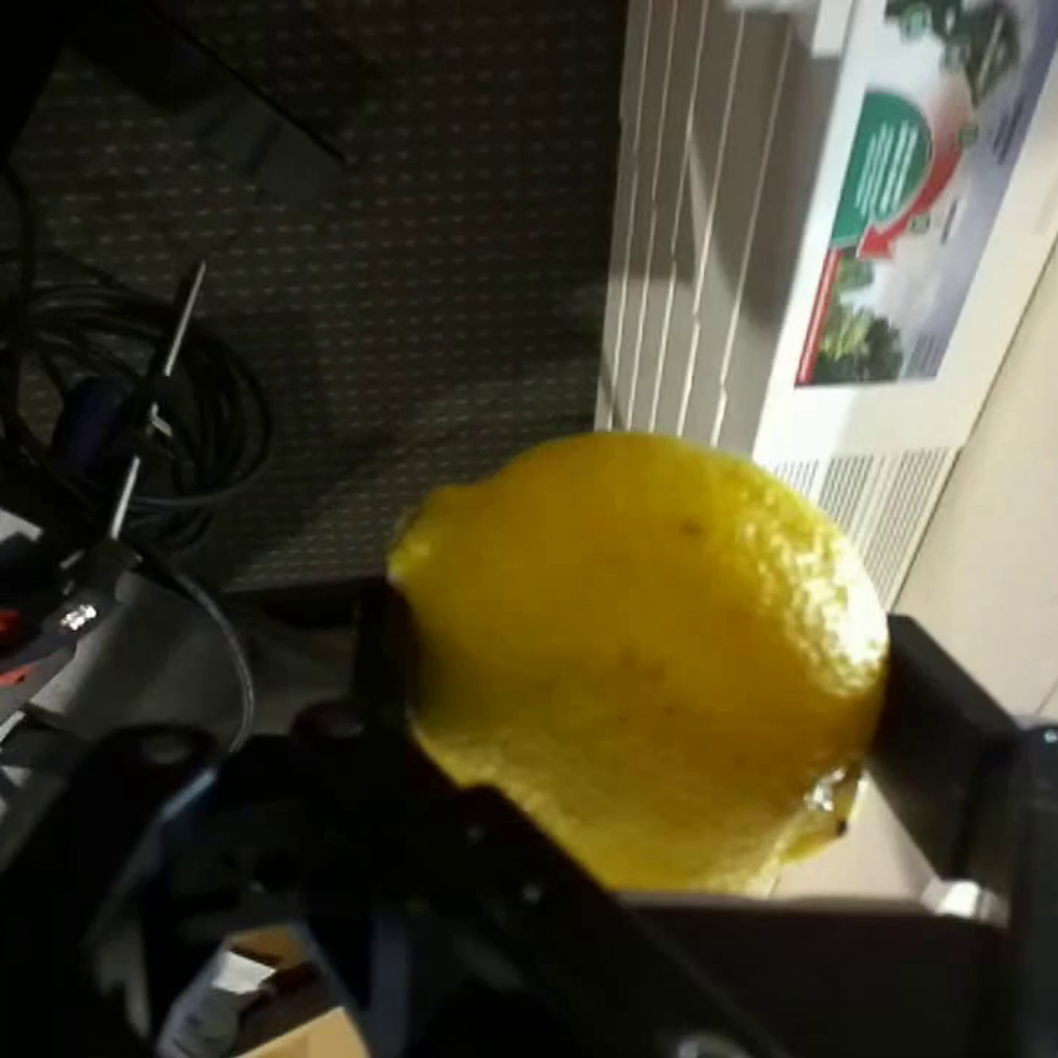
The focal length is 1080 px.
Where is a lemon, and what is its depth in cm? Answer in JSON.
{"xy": [651, 629], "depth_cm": 13.6}
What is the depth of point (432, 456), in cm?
146.7
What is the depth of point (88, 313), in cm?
59.1
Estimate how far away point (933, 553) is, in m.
0.671
